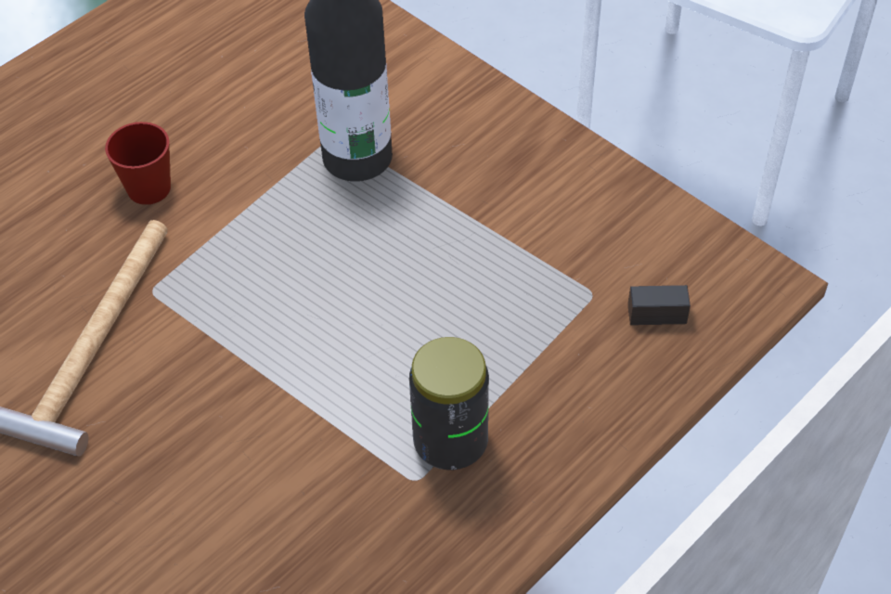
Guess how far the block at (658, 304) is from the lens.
5.2 ft.
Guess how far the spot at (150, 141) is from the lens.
5.6 ft.
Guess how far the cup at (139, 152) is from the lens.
5.7 ft.
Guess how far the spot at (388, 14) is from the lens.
6.3 ft.
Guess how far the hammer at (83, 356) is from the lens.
5.1 ft.
